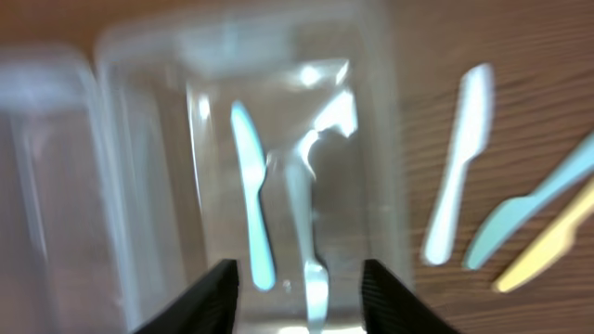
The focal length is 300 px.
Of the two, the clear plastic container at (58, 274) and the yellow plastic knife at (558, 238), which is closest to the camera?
yellow plastic knife
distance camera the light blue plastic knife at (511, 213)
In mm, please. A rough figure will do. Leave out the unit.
269
